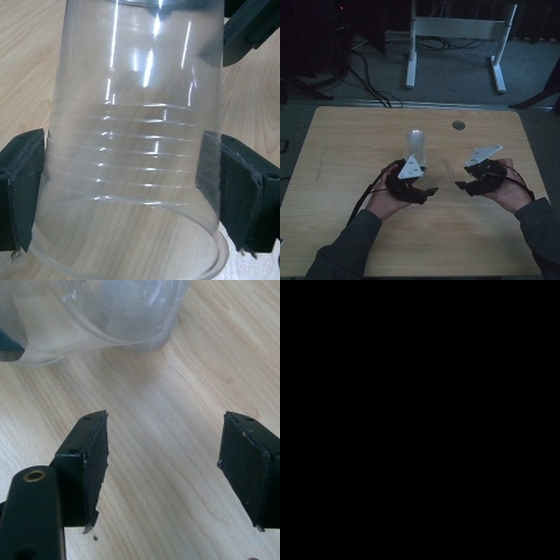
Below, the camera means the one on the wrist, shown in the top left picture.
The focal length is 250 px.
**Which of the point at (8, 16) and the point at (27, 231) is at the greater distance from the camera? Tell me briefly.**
The farther one is the point at (8, 16).

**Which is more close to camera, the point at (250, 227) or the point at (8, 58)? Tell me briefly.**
That's the point at (250, 227).

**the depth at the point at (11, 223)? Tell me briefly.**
Looks like 6.7 centimeters.

